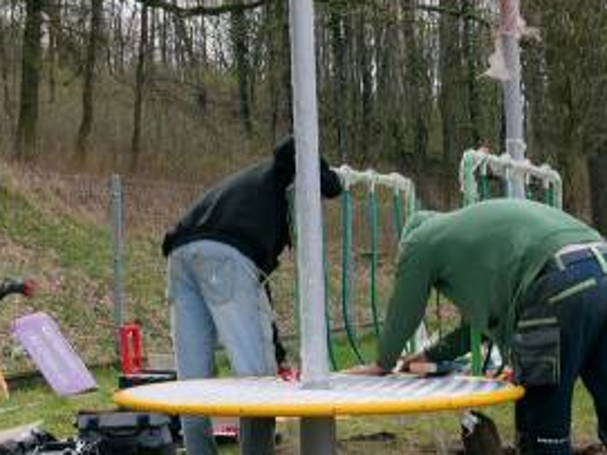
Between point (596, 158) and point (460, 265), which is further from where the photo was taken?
point (596, 158)

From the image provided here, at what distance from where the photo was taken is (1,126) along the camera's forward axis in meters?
26.1

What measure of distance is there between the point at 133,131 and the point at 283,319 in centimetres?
1429

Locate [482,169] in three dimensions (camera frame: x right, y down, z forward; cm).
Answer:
(96, -32, 666)

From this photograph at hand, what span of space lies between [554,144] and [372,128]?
8.44 meters

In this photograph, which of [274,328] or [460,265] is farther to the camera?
[274,328]

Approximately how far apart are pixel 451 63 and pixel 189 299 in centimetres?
2485

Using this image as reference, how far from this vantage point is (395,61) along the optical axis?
29.3m

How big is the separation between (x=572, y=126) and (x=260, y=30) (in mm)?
6761

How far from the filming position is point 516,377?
428cm

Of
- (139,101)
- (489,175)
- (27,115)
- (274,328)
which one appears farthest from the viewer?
(139,101)

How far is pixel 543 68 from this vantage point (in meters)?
22.1

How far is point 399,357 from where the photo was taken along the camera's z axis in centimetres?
458

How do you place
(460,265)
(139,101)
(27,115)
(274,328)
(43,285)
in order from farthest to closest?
(139,101)
(27,115)
(43,285)
(274,328)
(460,265)

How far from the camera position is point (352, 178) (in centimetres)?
616

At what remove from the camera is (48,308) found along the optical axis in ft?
41.6

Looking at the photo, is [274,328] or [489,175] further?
[489,175]

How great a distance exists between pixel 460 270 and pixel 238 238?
1.04m

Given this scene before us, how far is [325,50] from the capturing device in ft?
93.9

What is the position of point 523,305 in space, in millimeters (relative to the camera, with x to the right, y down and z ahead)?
(763, 271, 4351)

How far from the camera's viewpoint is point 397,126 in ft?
97.1

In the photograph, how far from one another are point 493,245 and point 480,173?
2420 millimetres

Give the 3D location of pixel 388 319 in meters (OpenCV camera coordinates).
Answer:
(0.30, 0.33, 4.43)
